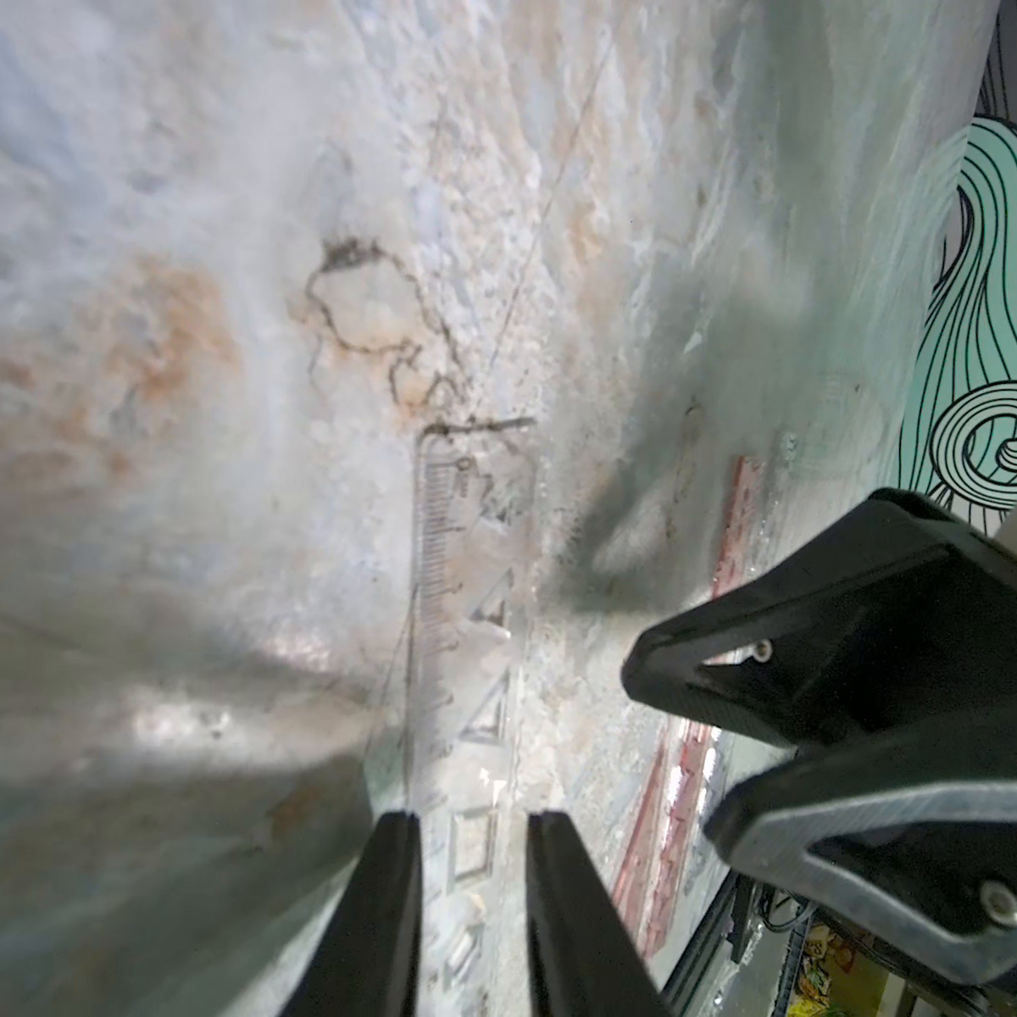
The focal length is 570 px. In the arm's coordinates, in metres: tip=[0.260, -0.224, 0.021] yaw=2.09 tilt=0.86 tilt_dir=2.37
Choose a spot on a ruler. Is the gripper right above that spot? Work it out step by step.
Ruler: at (477, 468)
Going straight down, the gripper lands at: (414, 796)
Gap right in the image ≈ 0.015 m
Gap up in the image ≈ 0.056 m
Image right, in the arm's axes = (cos(yaw), sin(yaw)) = (cos(2.09), sin(2.09)) = (-0.496, 0.868)
Image up, in the arm's axes = (-sin(yaw), cos(yaw)) = (-0.868, -0.496)
Move = gap right * image right + gap up * image up = 0.015 * (-0.496, 0.868) + 0.056 * (-0.868, -0.496) = (-0.056, -0.015) m
Goal = tip + move = (0.260, -0.224) + (-0.056, -0.015) = (0.204, -0.239) m
Distance to move = sqrt((-0.056)^2 + (-0.015)^2) = 0.058 m
Lined up (within 0.02 m)? 0.058 >= 0.02, so no
